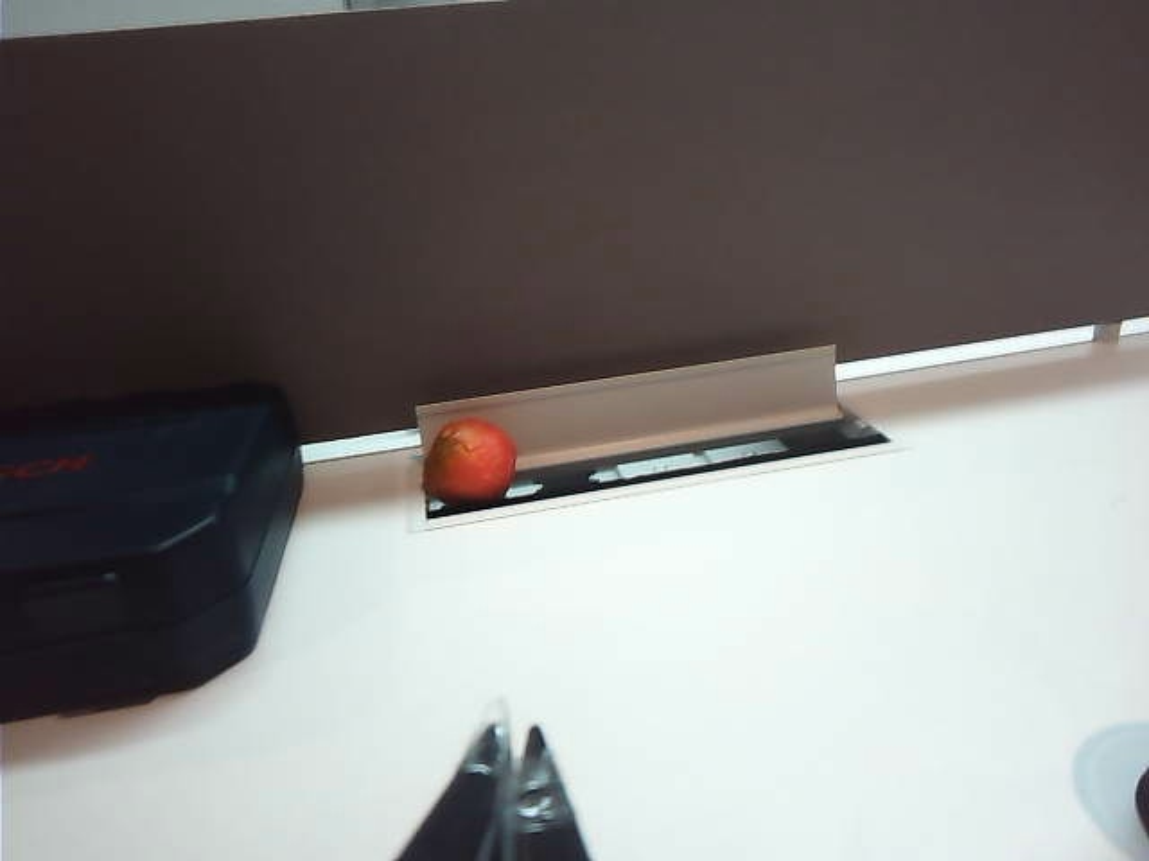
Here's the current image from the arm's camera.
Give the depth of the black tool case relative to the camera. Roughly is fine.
422 millimetres

